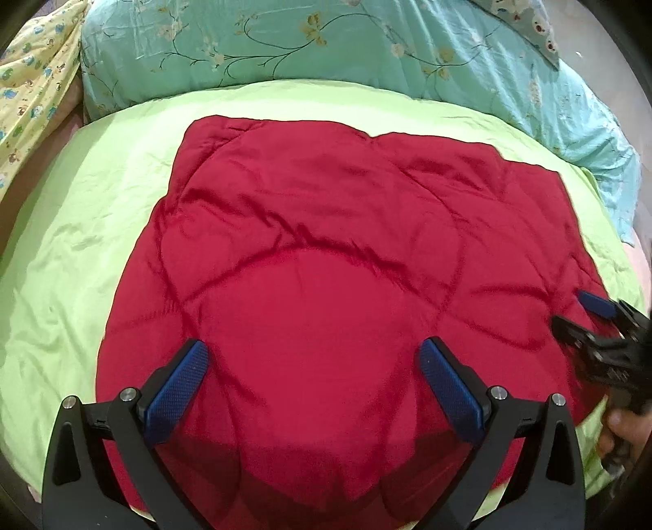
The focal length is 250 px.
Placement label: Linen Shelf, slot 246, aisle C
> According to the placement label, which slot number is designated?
Slot 246
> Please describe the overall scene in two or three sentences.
A red quilted cloth lies spread over a pale green sheet, with a teal floral fabric behind it and a yellow patterned fabric at the upper left. Two black gripper jaws with blue pads extend from the bottom edge of the view. At the right, a hand is partly visible beside another black gripper with a blue pad.
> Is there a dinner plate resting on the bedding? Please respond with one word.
No
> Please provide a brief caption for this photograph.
Red quilted fabric on layered bedding
> Is the spot at pixel <331, 466> at less than 3 cm from the camera? Answer yes or no.
No.
> Please determine whether the spot at pixel <328, 91> is closer to the camera than the red quilt at <326, 244>. Answer yes or no.
No.
> i need the depth for the spot at pixel <260, 427>
8 cm.
